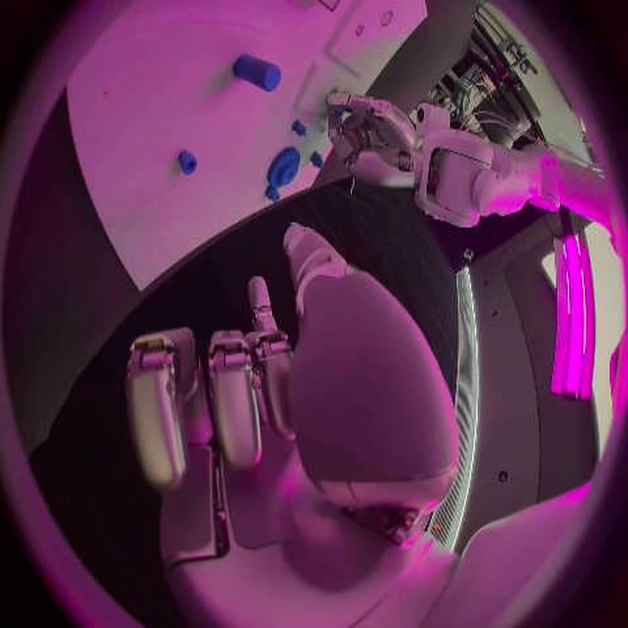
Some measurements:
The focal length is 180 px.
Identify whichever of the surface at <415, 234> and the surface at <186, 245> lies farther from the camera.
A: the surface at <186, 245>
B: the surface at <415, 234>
B
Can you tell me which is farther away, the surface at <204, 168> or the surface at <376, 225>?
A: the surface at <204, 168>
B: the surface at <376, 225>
B
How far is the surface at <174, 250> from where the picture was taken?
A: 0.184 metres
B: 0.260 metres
A
